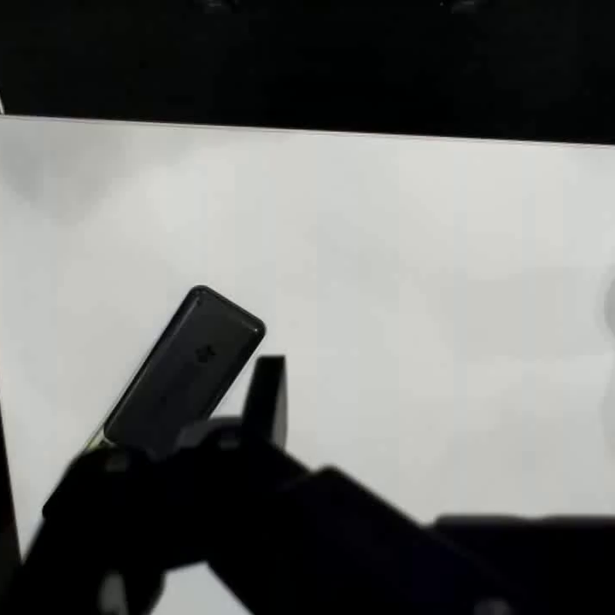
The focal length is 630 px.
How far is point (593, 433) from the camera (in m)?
0.676
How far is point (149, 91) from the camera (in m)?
1.301
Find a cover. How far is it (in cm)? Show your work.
Location: (191, 363)
Endpoints: (147, 356), (217, 403)
Size in the image = sqrt((217 - 147)**2 + (403 - 356)**2) = 84 px
Physical size ~ 8.3 cm
Depth = focal length * physical size / size in the image = 630 * 8.3 / 84 = 62.2 cm
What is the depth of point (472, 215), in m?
0.592
